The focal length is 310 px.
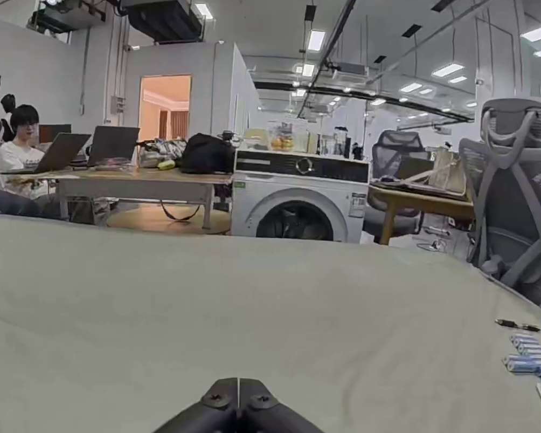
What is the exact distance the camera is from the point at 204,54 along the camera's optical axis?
568.3 cm

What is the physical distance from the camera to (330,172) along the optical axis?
50.26 inches

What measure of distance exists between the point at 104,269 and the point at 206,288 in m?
0.245

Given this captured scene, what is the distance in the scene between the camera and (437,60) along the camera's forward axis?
682.0 centimetres

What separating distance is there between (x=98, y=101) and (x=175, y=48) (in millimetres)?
1917

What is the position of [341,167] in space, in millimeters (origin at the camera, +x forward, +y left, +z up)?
(1275, -303, 207)

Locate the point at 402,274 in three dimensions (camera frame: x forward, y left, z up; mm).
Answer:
(767, -357, -148)

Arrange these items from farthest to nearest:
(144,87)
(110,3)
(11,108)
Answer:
(144,87)
(110,3)
(11,108)

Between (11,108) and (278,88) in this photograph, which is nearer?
(11,108)

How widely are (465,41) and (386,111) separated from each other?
2.981 metres

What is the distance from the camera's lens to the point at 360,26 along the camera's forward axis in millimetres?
7437

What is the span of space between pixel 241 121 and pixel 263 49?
2.458 m

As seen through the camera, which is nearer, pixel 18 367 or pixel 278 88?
pixel 18 367

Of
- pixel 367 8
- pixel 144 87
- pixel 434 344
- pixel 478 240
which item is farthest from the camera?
pixel 367 8

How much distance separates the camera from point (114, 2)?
4.314m

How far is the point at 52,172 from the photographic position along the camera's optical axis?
109.5 centimetres

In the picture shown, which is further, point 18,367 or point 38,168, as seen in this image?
point 38,168

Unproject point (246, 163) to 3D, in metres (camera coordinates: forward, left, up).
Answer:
(1.281, 0.099, 0.224)

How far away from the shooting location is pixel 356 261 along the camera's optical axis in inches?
32.93

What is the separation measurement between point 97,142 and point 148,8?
441.9cm

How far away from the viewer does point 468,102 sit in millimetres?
7200

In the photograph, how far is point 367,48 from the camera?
7809 millimetres

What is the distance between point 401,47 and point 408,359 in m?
9.671
